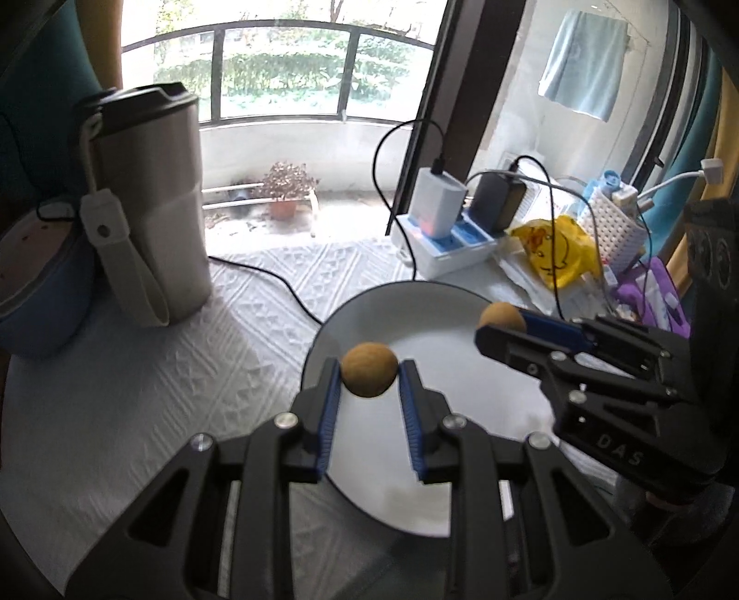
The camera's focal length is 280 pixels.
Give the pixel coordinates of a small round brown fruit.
(368, 375)
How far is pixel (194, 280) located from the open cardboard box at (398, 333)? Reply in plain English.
I don't see an open cardboard box.
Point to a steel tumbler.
(153, 203)
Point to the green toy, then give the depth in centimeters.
I can't answer that: there isn't a green toy in the photo.
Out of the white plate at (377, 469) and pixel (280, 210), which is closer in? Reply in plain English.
The white plate at (377, 469).
